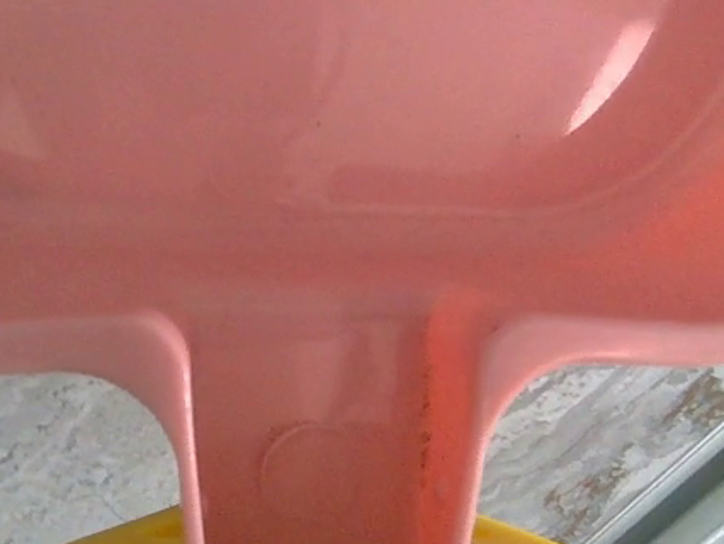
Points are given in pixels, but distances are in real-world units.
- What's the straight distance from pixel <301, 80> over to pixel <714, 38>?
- 0.052 m
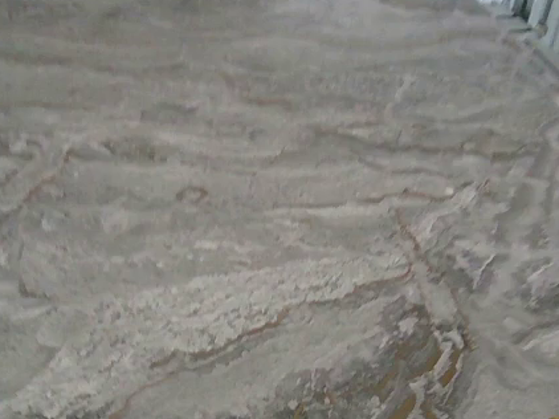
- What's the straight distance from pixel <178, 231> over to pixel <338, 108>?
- 0.130 m
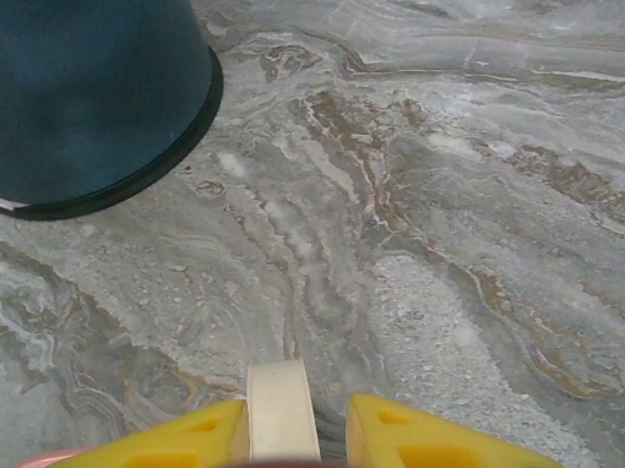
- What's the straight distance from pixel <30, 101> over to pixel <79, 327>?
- 0.141 m
